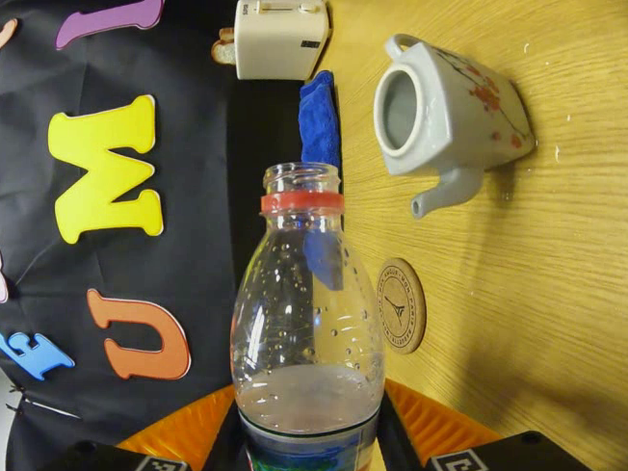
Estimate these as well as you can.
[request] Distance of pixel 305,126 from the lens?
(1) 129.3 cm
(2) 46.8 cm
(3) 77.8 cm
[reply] (2)
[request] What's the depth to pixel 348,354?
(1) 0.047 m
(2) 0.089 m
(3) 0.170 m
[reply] (2)
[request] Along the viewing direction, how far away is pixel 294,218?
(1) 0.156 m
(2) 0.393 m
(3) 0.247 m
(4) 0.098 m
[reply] (4)
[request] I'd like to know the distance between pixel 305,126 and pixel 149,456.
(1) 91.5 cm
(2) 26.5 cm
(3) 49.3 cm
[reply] (3)
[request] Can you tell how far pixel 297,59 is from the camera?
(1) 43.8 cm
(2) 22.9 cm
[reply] (1)
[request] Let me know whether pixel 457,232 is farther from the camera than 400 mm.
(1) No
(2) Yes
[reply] (1)
